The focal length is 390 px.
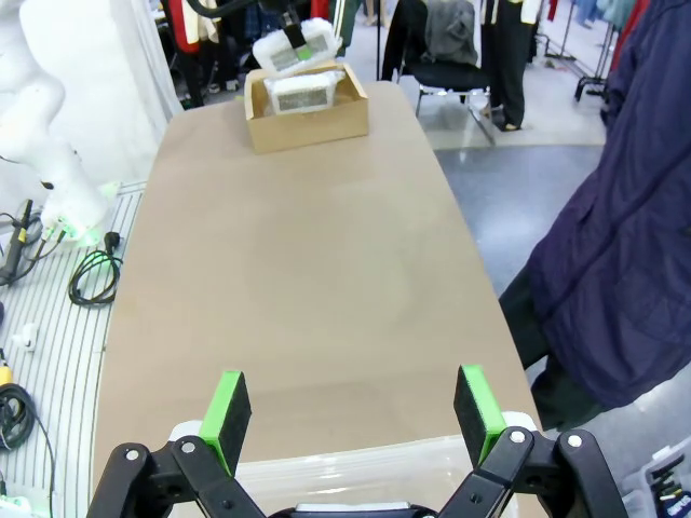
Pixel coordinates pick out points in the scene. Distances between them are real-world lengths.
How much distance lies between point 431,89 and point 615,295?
188.1 cm

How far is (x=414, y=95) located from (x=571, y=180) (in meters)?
1.227

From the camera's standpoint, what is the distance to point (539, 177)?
80.51 inches

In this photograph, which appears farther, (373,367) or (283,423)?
(373,367)

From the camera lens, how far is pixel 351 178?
2.342ft

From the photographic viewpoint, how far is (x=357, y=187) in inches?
27.43

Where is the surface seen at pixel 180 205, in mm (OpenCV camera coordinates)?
(-314, -115, 697)

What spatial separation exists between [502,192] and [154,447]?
6.555 feet

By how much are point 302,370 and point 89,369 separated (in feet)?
1.569

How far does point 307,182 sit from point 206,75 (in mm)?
2520

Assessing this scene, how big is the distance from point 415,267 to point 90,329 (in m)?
0.662

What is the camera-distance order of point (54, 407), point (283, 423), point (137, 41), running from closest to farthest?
1. point (283, 423)
2. point (54, 407)
3. point (137, 41)

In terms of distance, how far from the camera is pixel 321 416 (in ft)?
1.496

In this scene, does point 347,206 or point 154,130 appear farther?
point 154,130

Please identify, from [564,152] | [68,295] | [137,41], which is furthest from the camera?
[564,152]

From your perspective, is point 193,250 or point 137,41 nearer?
point 193,250

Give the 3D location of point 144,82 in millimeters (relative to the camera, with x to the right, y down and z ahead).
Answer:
(-1020, -929, 1653)

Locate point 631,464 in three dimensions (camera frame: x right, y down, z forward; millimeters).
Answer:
(1078, 751, 1066)

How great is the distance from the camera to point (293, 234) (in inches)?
25.10

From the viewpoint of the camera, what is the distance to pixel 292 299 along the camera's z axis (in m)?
0.562

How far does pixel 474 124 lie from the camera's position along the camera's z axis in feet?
7.774

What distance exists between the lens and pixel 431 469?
0.401m

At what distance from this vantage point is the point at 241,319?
54.5 cm
